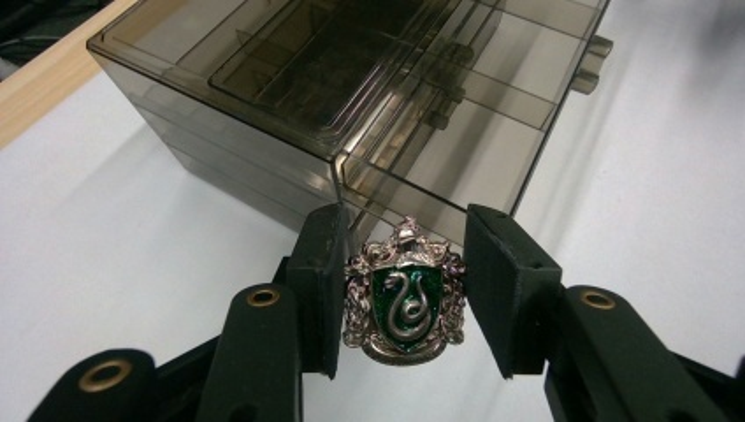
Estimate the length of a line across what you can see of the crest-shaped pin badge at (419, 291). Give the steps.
Actual size ≈ 2.8 cm
Opposite edges: (347, 288), (463, 294)
Size in pixels = √((463 - 347)² + (294 - 288)²) = 116 px
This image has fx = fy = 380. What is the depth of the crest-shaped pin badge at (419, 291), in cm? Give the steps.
Depth = focal length · actual size / size in pixels = 380 · 2.8 / 116 = 9.2 cm
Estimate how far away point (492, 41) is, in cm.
31.5
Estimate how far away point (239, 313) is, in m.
0.064
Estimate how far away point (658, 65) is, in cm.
29.6
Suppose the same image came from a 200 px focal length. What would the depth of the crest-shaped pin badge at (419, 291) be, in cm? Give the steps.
Depth = focal length · actual size / size in pixels = 200 · 2.8 / 116 = 4.8 cm
